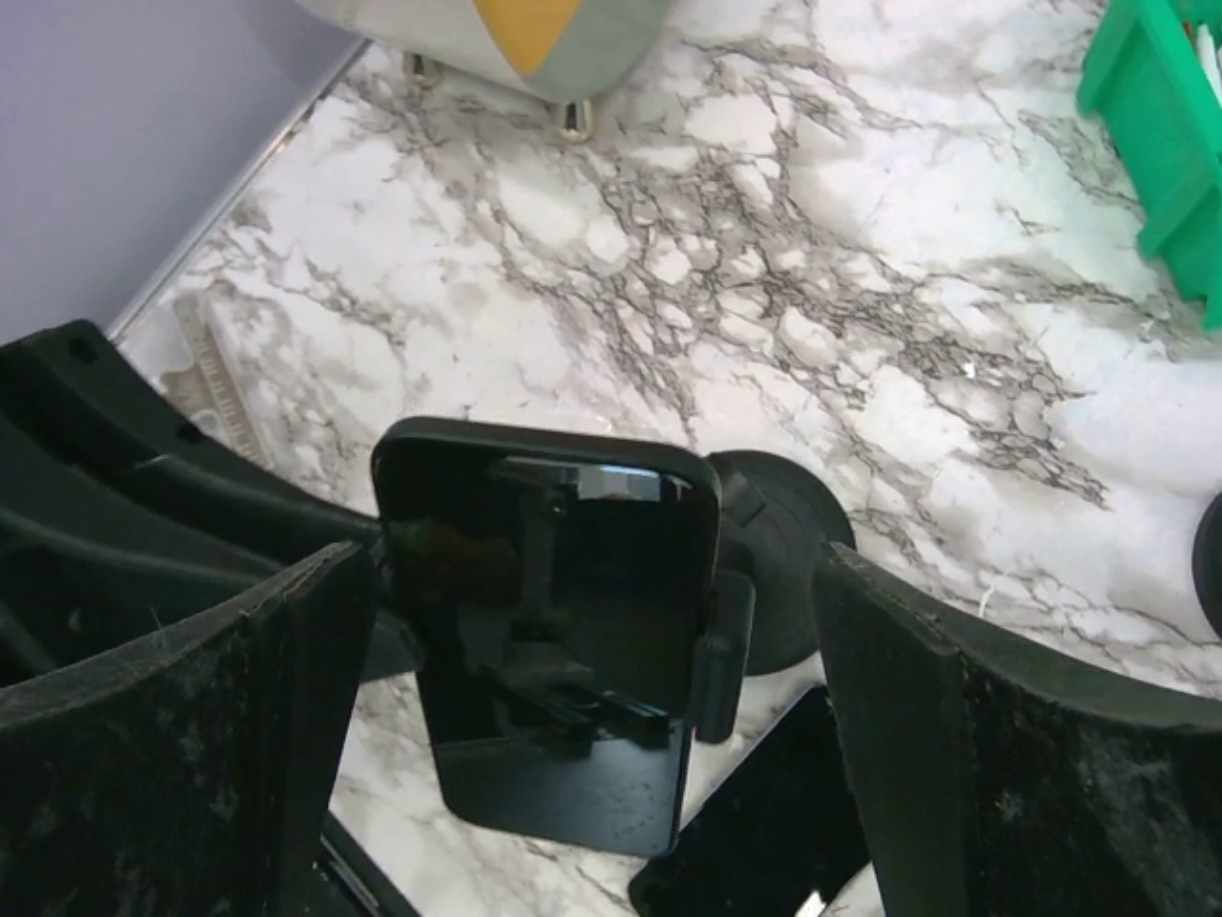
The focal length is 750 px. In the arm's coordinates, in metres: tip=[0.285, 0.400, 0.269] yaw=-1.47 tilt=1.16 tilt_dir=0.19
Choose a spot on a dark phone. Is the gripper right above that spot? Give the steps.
Dark phone: at (774, 839)
Where the gripper would land: (595, 566)
Offset right in the picture ≈ 0.025 m
Offset up in the picture ≈ -0.095 m
Picture right, in the arm's axes = (cos(yaw), sin(yaw)) = (cos(-1.47), sin(-1.47)) = (0.101, -0.995)
Picture up, in the arm's axes = (-sin(yaw), cos(yaw)) = (0.995, 0.101)
Move = offset right × picture right + offset up × picture up = 0.025 × (0.101, -0.995) + (-0.095) × (0.995, 0.101) = (-0.092, -0.034) m
New position = tip + move = (0.285, 0.400) + (-0.092, -0.034) = (0.193, 0.366) m
Length of the move = √((-0.092)² + (-0.034)²) = 0.098 m
Lined up (within 0.02 m)? 0.098 ≥ 0.02, so no
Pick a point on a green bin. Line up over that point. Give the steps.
Green bin: at (1142, 77)
Where the gripper would land: (595, 566)
Offset right in the picture ≈ 0.221 m
Offset up in the picture ≈ 0.245 m
Picture right, in the arm's axes = (cos(yaw), sin(yaw)) = (cos(-1.47), sin(-1.47)) = (0.101, -0.995)
Picture up, in the arm's axes = (-sin(yaw), cos(yaw)) = (0.995, 0.101)
Move = offset right × picture right + offset up × picture up = 0.221 × (0.101, -0.995) + 0.245 × (0.995, 0.101) = (0.266, -0.195) m
New position = tip + move = (0.285, 0.400) + (0.266, -0.195) = (0.551, 0.205) m
Length of the move = √(0.266² + (-0.195)²) = 0.330 m
Lined up to begin with (within 0.02 m)? 0.330 ≥ 0.02, so no
